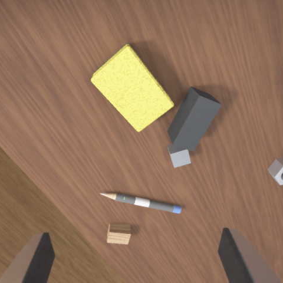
Along the optical axis, the marker at (143, 202) is offset behind the spot at pixel (188, 137) by 0.088 m.
Along the optical axis, the spot at pixel (140, 190) is offset behind the sponge at (132, 88) by 0.120 m.
Along the optical axis, the spot at pixel (219, 215) is offset behind the block at (193, 118) by 0.145 m.
Along the optical axis, the spot at pixel (273, 173) is offset behind the spot at pixel (172, 85) by 0.070 m.
The Euclidean distance from the spot at pixel (273, 173) to the marker at (143, 202) measures 0.213 m.
Relative to the camera, the spot at pixel (179, 133) sits at a depth of 0.294 m.
Looking through the camera, the spot at pixel (171, 111) is about 0.321 m away.
